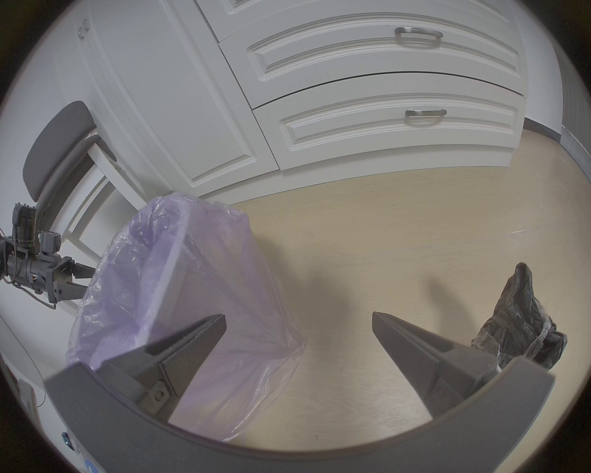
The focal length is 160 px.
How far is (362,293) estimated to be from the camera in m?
0.247

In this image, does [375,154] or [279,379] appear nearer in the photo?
[279,379]

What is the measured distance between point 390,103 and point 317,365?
0.522 m

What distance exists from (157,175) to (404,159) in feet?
2.824

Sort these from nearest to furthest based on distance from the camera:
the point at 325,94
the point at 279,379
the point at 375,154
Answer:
the point at 279,379
the point at 325,94
the point at 375,154

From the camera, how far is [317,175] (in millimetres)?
455

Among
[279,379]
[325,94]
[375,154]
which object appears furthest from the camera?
[375,154]

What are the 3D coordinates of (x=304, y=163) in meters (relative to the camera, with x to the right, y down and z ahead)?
(0.024, -0.200, 0.416)

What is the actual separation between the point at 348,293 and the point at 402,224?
0.185 m

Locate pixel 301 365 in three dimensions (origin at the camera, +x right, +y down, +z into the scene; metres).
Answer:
(0.009, 0.202, 0.209)

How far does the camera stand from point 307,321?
251mm

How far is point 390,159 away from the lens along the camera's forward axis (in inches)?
14.59

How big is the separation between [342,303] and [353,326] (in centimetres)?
4.3

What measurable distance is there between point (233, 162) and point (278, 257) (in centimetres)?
32.3

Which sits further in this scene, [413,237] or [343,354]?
[413,237]

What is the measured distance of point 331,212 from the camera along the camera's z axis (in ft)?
1.269

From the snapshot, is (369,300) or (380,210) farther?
(380,210)

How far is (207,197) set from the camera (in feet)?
1.890

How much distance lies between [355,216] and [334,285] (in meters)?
0.171

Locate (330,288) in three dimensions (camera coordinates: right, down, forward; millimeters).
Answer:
(62, 92, 275)

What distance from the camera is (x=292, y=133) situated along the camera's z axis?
1.155 feet

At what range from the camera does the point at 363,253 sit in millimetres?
291

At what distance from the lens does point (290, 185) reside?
497 mm
